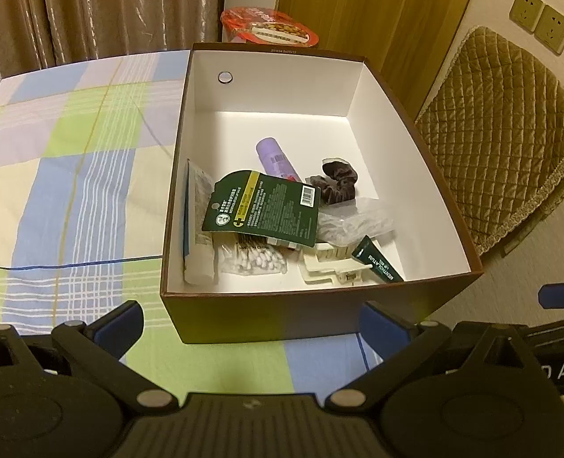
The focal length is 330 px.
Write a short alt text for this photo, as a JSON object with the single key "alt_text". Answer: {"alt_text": "An open box of small toiletries and packets on a plaid tablecloth, seen above a robot gripper's fingers."}
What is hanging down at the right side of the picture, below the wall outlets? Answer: It is a tan quilted cloth, which looks like a chair cover.
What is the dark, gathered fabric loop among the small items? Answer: It looks like a hair scrunchie.
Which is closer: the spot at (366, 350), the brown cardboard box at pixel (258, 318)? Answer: brown cardboard box at pixel (258, 318)
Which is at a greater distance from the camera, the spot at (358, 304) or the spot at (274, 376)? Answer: spot at (274, 376)
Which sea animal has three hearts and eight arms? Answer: An octopus
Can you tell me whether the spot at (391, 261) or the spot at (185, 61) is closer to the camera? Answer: spot at (391, 261)
